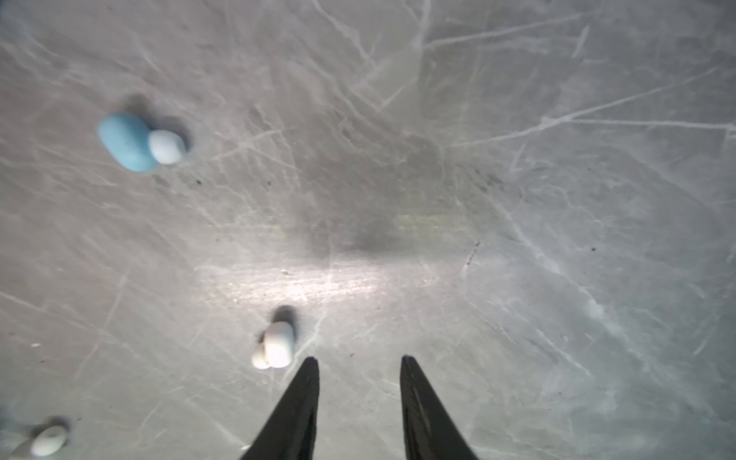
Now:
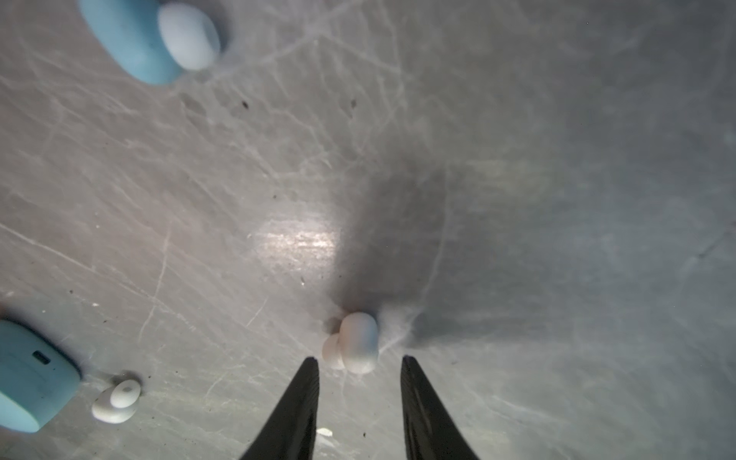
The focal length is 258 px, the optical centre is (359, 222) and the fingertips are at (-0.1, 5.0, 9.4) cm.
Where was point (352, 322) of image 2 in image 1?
[275, 330]
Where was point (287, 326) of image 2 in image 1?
[223, 342]
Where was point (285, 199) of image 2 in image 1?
[224, 241]
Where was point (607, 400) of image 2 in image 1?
[452, 368]
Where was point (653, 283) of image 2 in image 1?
[451, 282]
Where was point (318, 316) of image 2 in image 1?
[249, 329]
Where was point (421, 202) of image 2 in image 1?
[315, 240]
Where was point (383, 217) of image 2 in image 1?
[292, 250]
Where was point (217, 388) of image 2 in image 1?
[152, 418]
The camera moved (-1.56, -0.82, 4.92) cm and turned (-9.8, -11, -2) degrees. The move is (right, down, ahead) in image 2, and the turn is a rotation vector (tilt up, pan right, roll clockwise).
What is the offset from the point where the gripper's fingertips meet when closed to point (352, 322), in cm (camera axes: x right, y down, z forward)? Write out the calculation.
Same point in image 1: (275, 330)
Lens distortion: small
Without the rotation = (275, 330) rotated by (9.8, 11, 2) degrees = (328, 276)
Disparity in y = 276 - 322 = -46 px
Pixels from centre = 276 - 222 = 54 px
Depth = (focal length × move down - pixels from centre × move ahead) / disparity = (258 × (-0.82) - 54 × 4.92) / (-46) = (-211.56 - 265.68) / (-46) = -477.24 / (-46) = 10.4 cm
Right of the camera ≈ -0.3 cm
Down from the camera ≈ 3.8 cm
From the fingertips = (right, down, depth) - fingertips = (-0.3, 3.8, 10.4) - (-0.1, 5.0, 9.4) = (-0.2, -1.2, 1.0) cm
Would closing now pinch that exact spot? maybe
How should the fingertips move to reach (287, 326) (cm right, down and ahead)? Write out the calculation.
Same point in image 1: (223, 342)
Lens distortion: small
Without the rotation = (223, 342) rotated by (9.8, 11, 2) degrees = (284, 282)
Disparity in y = 282 - 326 = -44 px
Pixels from centre = 282 - 222 = 60 px
Depth = (focal length × move down - pixels from centre × move ahead) / disparity = (258 × (-0.82) - 60 × 4.92) / (-44) = (-211.56 - 295.2) / (-44) = -506.76 / (-44) = 11.5 cm
Right of the camera ≈ -3.2 cm
Down from the camera ≈ 4.3 cm
From the fingertips = (right, down, depth) - fingertips = (-3.2, 4.3, 11.5) - (-0.1, 5.0, 9.4) = (-3.1, -0.7, 2.1) cm
Would closing now pinch that exact spot? no
